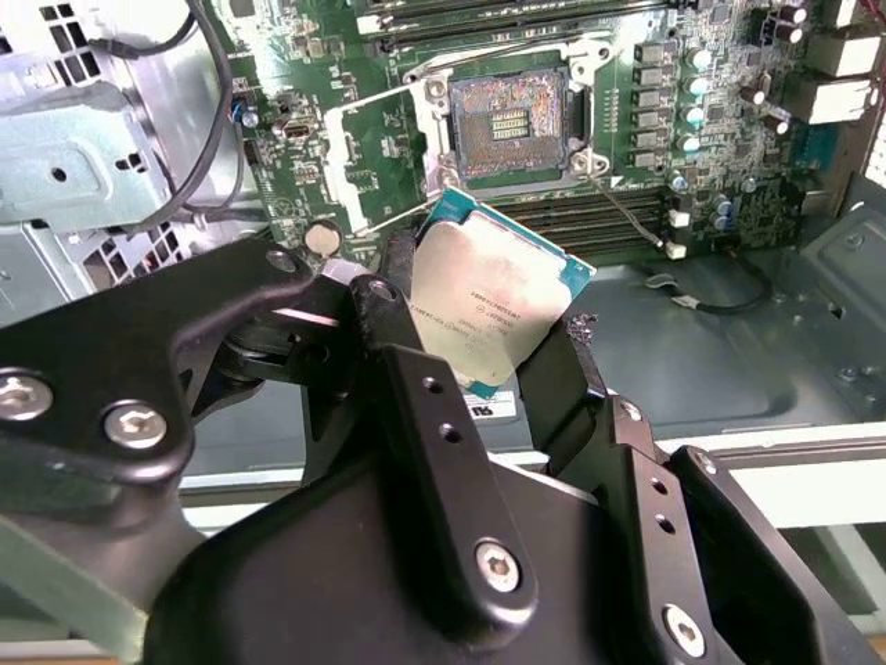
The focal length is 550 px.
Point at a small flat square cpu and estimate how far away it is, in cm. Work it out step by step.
Pixel: (487, 297)
Edge pixels: (414, 258), (545, 336)
Size in pixels = √((545 − 414)² + (336 − 258)²) = 152 px
Actual size ≈ 4.1 cm
Distance from the camera = focal length × actual size ÷ size in pixels = 550 × 4.1 ÷ 152 = 14.8 cm
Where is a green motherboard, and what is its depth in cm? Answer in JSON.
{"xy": [720, 112], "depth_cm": 27.8}
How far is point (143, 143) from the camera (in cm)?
22.2
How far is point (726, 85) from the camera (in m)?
0.271
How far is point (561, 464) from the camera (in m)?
0.114
